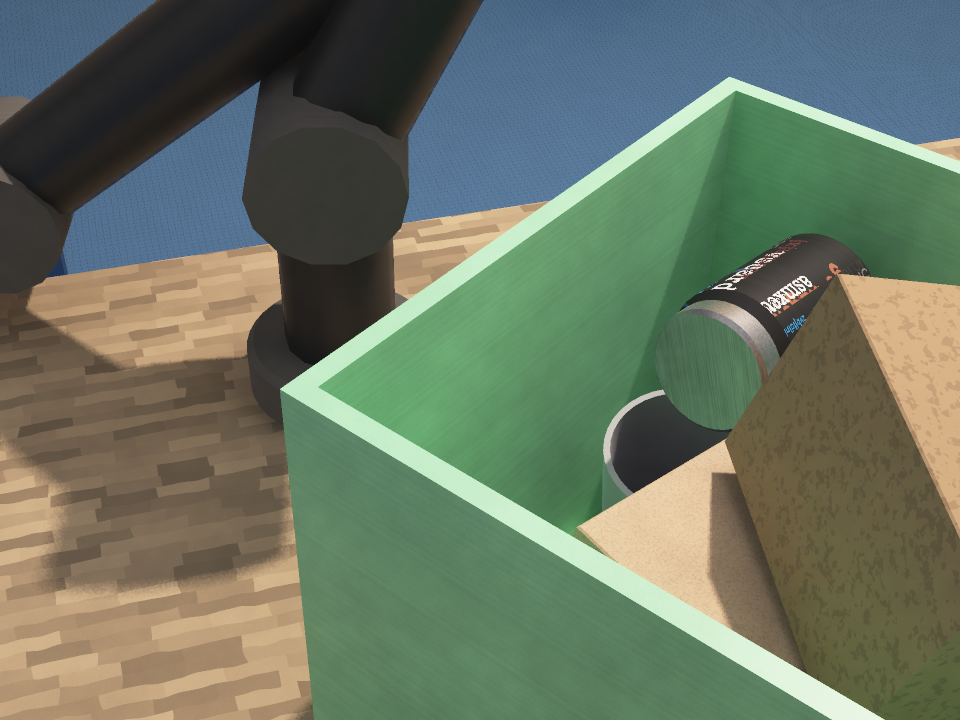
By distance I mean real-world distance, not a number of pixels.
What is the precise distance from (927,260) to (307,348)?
1.103 ft

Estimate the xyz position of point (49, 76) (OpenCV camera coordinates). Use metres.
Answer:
(-0.737, -0.485, 2.426)

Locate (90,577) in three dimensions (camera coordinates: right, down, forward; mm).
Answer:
(-198, 111, 722)

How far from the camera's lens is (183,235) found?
2.065 m

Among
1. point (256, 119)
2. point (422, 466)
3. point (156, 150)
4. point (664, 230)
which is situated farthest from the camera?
point (156, 150)

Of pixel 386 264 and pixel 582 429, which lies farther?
pixel 386 264

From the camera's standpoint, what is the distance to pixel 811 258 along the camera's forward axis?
0.624 meters

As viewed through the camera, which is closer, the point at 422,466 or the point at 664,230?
the point at 422,466

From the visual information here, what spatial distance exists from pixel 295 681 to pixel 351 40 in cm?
30.6

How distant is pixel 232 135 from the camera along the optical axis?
2283 millimetres

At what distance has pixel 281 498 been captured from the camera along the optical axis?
767mm

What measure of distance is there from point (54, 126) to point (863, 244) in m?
0.431

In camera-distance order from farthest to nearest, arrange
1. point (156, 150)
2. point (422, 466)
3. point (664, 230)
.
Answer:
point (156, 150), point (664, 230), point (422, 466)

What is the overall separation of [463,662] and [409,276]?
444 mm

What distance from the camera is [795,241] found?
64.1 cm

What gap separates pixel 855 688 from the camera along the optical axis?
461 mm

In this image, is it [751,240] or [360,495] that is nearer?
[360,495]

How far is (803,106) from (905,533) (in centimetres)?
27.8

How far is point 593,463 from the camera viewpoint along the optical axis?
2.373ft

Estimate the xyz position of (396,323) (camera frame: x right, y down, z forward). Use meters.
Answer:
(-0.031, -0.014, 0.530)

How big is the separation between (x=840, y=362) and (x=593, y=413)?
0.228m

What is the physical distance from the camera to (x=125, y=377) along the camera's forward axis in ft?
2.765

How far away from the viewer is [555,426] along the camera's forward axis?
0.669 m
